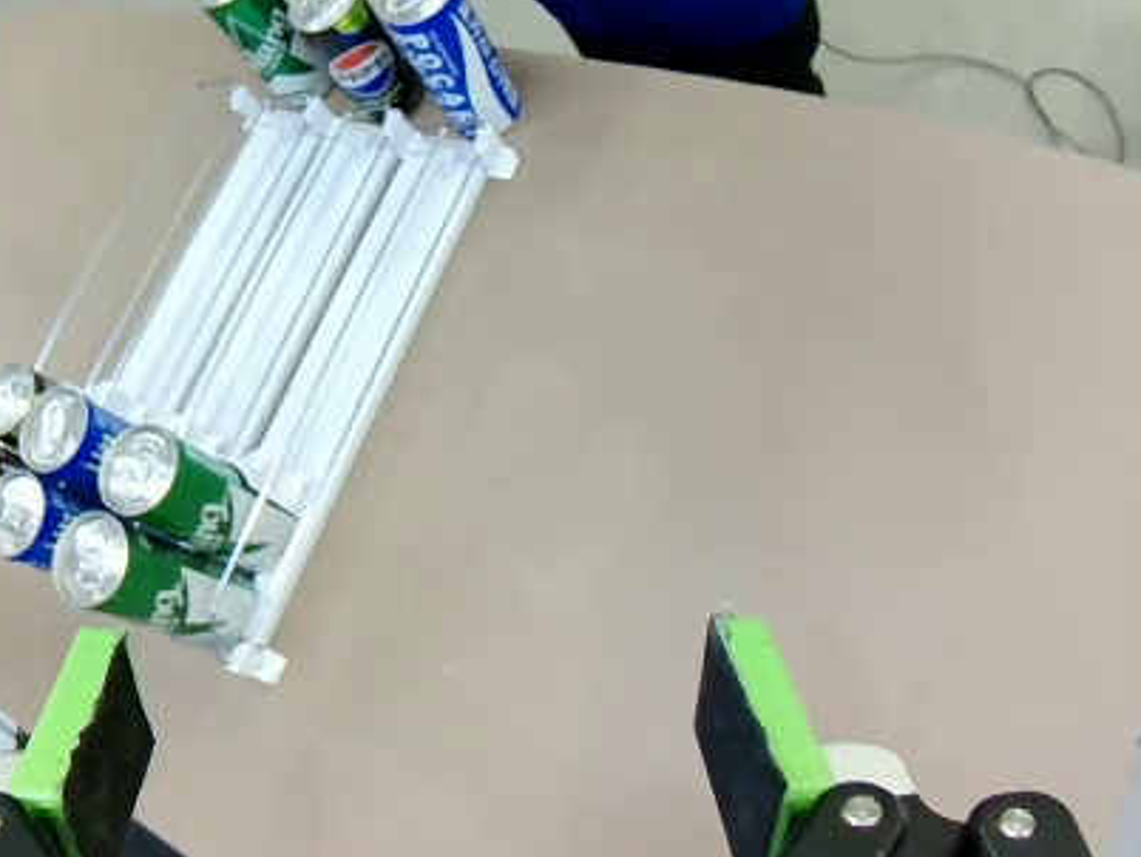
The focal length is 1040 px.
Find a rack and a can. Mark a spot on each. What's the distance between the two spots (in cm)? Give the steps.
Rack: at (293, 245), depth ≈ 73.4 cm
Can: at (432, 18), depth ≈ 61.5 cm
Offset in the image plane ≈ 16.5 cm
Depth offset = 73.4 - 61.5 = 11.9 cm
Distance = sqrt(offset in the image plane^2 + depth offset^2) = sqrt(16.5^2 + 11.9^2) = 20.3 cm
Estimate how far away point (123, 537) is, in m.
0.514
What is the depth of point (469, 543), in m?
0.596
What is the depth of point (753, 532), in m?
0.535
